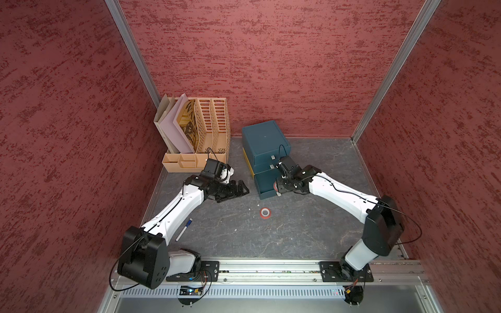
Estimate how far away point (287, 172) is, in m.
0.676
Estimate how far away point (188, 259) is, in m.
0.618
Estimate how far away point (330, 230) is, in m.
0.866
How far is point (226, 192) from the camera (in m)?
0.725
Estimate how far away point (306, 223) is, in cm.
88.4
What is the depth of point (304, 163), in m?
1.122
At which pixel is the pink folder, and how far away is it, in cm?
(178, 144), 100.7 cm
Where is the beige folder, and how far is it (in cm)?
(170, 149), 101.0 cm
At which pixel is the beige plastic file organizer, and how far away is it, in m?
(209, 140), 1.195 m
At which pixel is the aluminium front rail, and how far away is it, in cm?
(233, 272), 76.5 cm
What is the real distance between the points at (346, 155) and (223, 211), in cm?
79.7
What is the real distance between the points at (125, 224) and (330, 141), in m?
1.186
